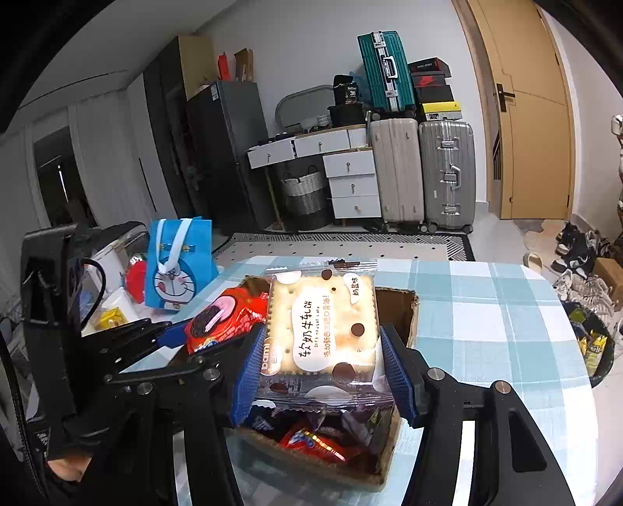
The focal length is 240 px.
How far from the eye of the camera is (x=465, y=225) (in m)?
1.715

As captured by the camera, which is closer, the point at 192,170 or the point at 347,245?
the point at 347,245

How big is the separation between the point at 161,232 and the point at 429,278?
67.1cm

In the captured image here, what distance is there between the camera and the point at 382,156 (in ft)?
5.523

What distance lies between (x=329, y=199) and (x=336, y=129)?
746 mm

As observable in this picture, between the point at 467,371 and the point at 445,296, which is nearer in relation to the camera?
the point at 467,371

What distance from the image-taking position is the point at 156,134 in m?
2.277

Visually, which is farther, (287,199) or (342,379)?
(287,199)

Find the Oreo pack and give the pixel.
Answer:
(226, 315)

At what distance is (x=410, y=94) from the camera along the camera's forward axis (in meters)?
1.367

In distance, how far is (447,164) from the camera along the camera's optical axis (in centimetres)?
149.0

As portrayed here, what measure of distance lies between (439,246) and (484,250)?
14.90 inches

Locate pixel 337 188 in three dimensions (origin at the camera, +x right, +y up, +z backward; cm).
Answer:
(12.8, 72.8, -206.4)

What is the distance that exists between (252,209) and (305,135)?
0.957m

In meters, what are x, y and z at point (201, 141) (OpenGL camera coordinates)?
(-1.341, 1.405, -2.115)

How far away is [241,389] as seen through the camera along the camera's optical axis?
71 mm

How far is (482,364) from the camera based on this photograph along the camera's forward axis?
234mm

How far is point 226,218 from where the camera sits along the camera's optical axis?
8.448ft
